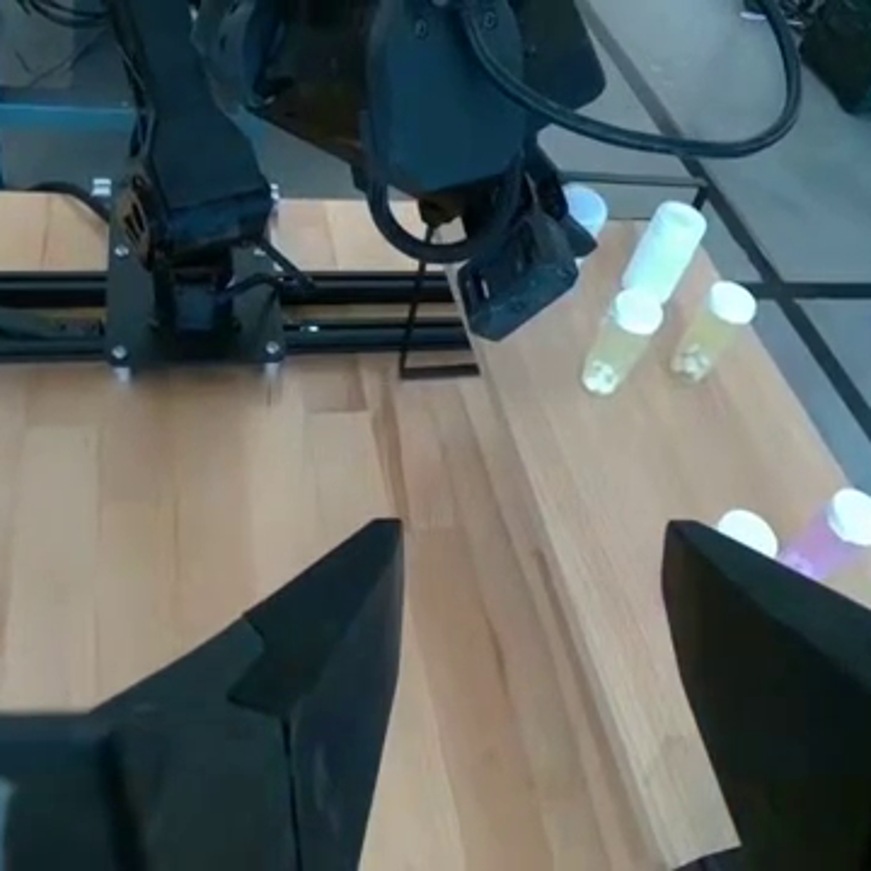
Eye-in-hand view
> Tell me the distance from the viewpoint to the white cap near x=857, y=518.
14.1 inches
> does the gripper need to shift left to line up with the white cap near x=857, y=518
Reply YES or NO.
NO
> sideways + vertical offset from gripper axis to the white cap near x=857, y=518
6.8 inches to the right; 4.3 inches down
